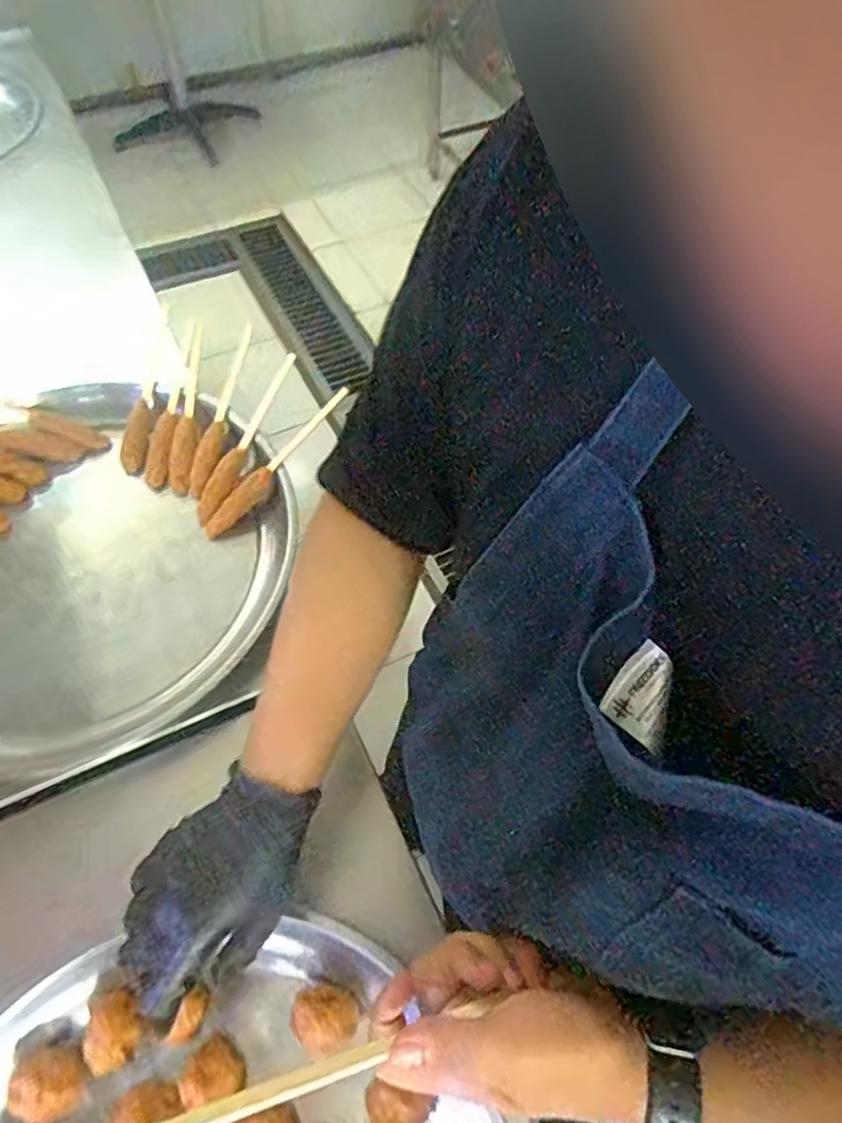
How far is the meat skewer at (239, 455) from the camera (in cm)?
69.3
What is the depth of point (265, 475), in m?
0.66
